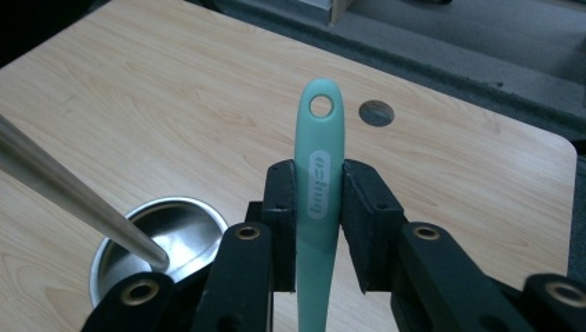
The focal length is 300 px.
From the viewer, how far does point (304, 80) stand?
45.3 cm

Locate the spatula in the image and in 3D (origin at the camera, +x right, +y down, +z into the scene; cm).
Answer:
(318, 187), at (0.9, 0.7, 10.1)

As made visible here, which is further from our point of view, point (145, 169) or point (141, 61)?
point (141, 61)

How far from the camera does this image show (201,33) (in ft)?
1.69

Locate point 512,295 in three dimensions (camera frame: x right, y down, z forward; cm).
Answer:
(4.5, 2.6, 6.1)

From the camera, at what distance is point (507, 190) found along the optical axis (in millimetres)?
354

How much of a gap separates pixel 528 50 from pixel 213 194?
171.1 cm

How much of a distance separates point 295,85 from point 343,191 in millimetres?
369

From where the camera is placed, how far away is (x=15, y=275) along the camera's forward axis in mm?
313

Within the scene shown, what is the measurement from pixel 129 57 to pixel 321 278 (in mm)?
509

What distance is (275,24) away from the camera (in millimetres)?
1550

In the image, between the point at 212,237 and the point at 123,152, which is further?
the point at 123,152

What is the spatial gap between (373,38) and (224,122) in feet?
4.26

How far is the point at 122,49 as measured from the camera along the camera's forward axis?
496 mm

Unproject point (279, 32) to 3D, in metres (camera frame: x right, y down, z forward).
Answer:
(-0.063, -0.670, 1.509)

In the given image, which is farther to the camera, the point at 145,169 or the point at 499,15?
the point at 499,15

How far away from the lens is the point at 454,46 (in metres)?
1.44

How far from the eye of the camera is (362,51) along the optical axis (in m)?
1.46
